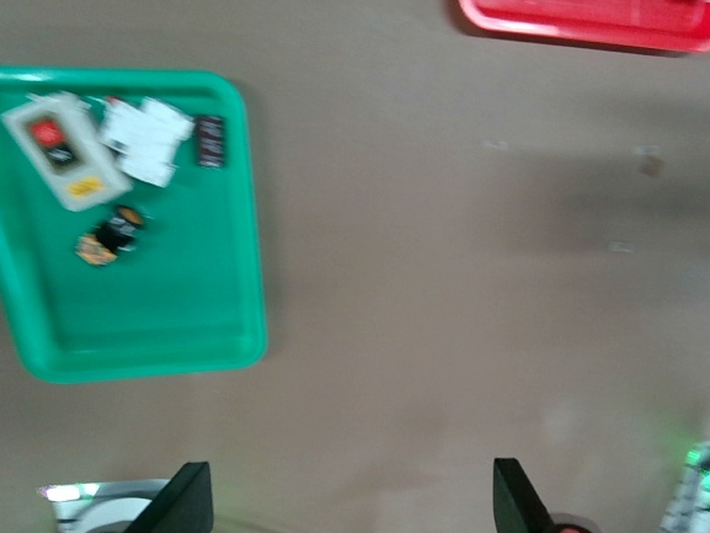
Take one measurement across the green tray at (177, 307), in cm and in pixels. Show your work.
Actual span: about 33.3 cm
Opposite edges: (109, 71), (133, 376)
Apparent span = sqrt((133 - 109)^2 + (376 - 71)^2) = 306 px
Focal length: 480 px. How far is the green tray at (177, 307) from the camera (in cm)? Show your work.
Depth = focal length * actual span / apparent span = 480 * 33.3 / 306 = 52.2 cm
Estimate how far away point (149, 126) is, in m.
0.463
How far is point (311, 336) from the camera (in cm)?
62.3
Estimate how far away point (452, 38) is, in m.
0.523
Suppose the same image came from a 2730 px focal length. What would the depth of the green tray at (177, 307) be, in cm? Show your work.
Depth = focal length * actual span / apparent span = 2730 * 33.3 / 306 = 297.1 cm
